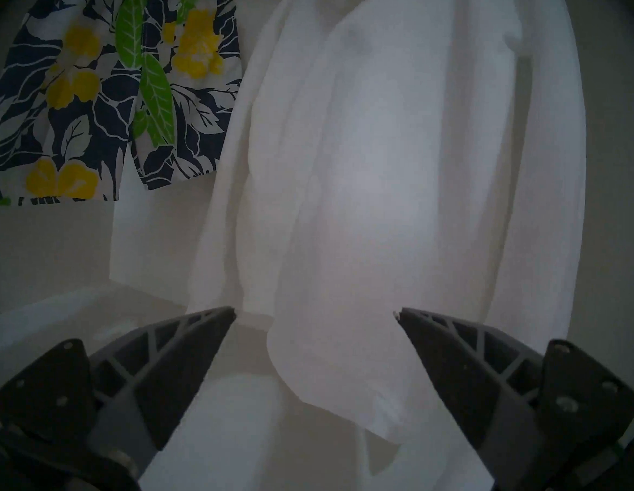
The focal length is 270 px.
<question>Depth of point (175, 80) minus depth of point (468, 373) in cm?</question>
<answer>36.8</answer>
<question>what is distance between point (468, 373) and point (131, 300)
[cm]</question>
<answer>80.6</answer>
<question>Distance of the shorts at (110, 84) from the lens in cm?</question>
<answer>34.8</answer>
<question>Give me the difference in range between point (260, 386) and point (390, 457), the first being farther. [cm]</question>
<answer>11.1</answer>
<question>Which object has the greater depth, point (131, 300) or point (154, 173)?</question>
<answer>point (131, 300)</answer>
